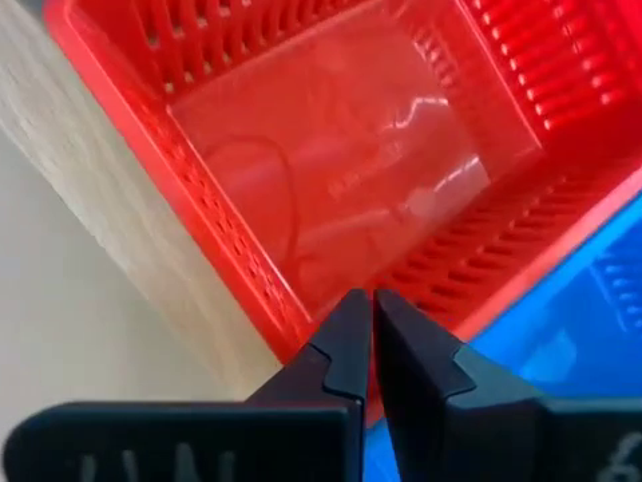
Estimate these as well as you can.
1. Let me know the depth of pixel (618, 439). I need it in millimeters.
35 mm
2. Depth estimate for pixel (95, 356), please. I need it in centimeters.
18.9 cm
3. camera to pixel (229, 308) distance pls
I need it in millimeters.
203 mm
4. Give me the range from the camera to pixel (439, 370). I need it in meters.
0.065 m
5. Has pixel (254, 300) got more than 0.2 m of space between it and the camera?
No
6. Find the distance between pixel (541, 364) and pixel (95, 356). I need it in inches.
8.8 in
